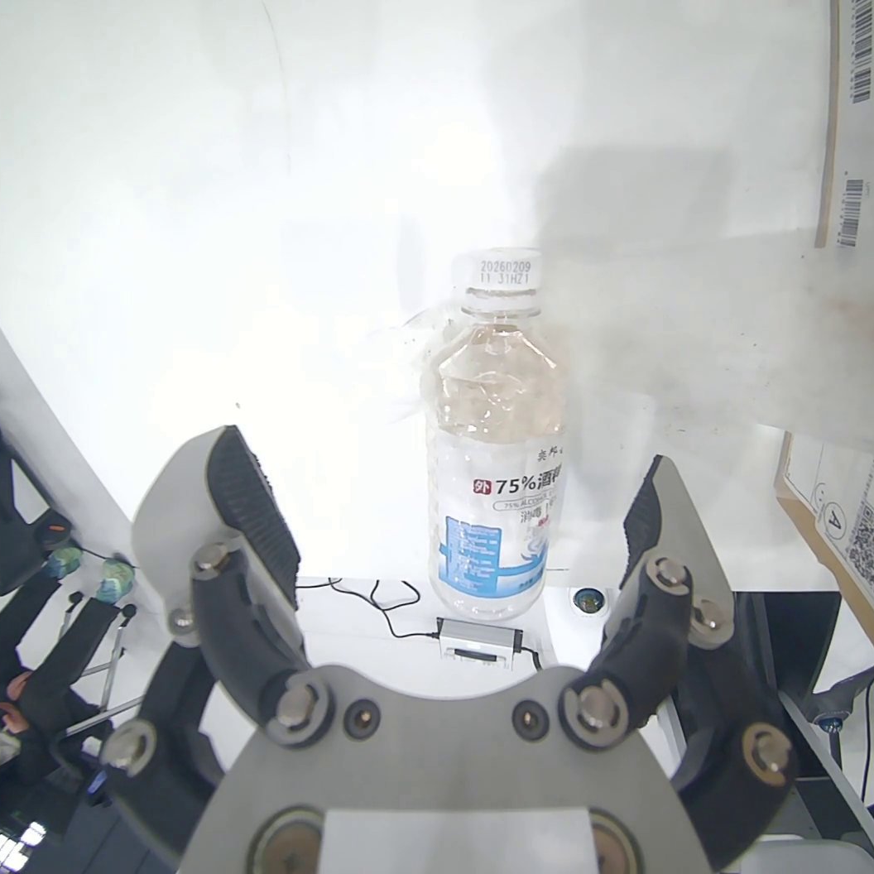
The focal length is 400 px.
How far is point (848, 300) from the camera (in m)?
0.14
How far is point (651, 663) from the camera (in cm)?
6.3
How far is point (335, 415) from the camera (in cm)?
23.7
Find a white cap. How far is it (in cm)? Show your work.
Location: (492, 268)
Edge pixels: (467, 268), (540, 271)
Size in pixels = sqrt((540 - 467)^2 + (271 - 268)^2) = 73 px
Physical size: about 2.6 cm
Depth = focal length * physical size / size in pixels = 400 * 2.6 / 73 = 14.2 cm
